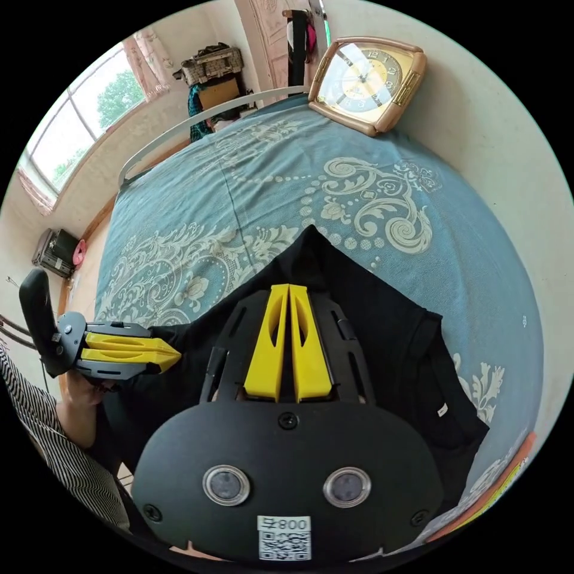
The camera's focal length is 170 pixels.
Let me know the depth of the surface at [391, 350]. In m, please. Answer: about 0.149 m
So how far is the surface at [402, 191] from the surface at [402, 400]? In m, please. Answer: about 0.308 m
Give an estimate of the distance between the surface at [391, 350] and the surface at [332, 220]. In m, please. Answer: about 0.176 m
